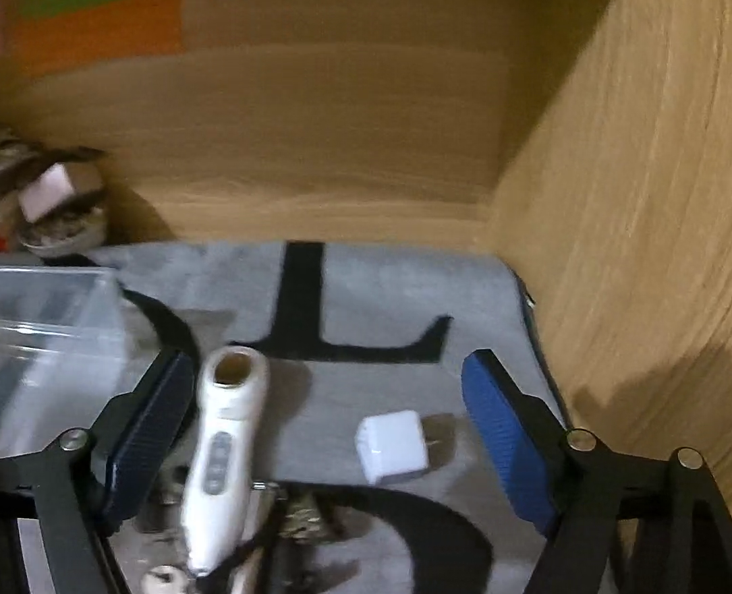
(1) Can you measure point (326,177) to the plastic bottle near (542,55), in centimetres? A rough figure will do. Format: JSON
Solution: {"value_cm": null}
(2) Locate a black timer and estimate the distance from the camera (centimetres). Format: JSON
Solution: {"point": null, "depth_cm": null}
(3) box visible? Format: JSON
Solution: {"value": true}
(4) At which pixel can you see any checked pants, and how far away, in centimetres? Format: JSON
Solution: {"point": null, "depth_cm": null}
